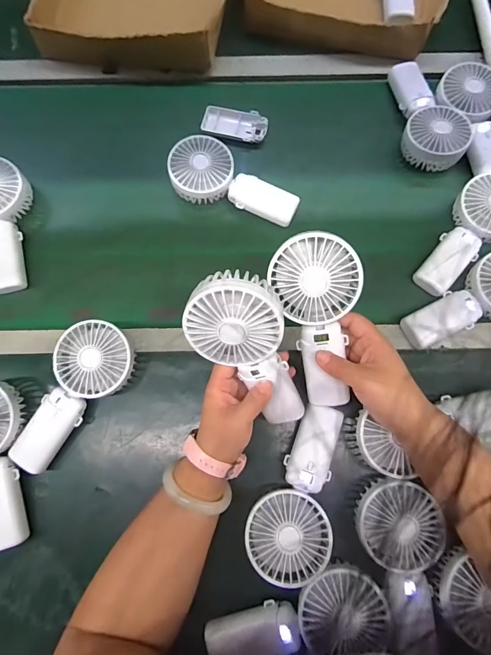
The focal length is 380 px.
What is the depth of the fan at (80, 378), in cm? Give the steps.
Edge pixels: (123, 333), (8, 456)
True size ≈ 20.0 cm
Size in the image = √((123 − 8)² + (456 − 333)²) = 168 px
Distance from the camera = focal length × true size / size in the image = 380 × 20.0 / 168 = 45.2 cm
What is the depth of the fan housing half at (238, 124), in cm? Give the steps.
Edge pixels: (203, 115), (267, 130)
True size ≈ 10.0 cm
Size in the image = √((267 − 203)² + (130 − 115)²) = 66 px
Distance from the camera = focal length × true size / size in the image = 380 × 10.0 / 66 = 57.6 cm
